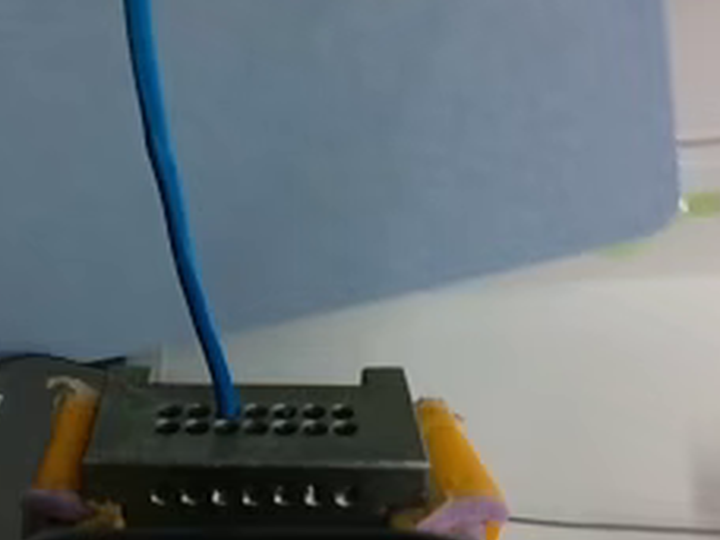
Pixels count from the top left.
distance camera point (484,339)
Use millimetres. 1027 millimeters, roughly.
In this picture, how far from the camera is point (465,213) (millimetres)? 821 millimeters.
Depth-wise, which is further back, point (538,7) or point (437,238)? It's point (437,238).
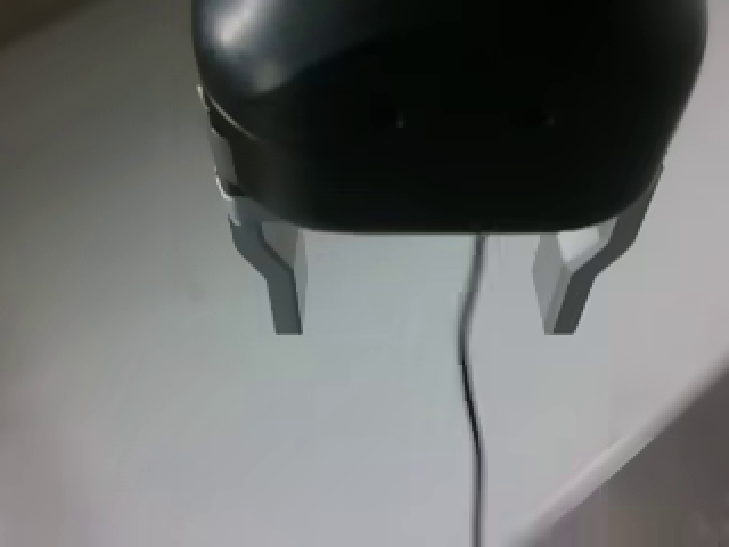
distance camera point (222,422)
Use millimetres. 1139 millimeters, roughly.
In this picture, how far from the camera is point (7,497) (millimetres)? 1111 millimeters.
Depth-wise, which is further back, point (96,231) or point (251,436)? It's point (96,231).
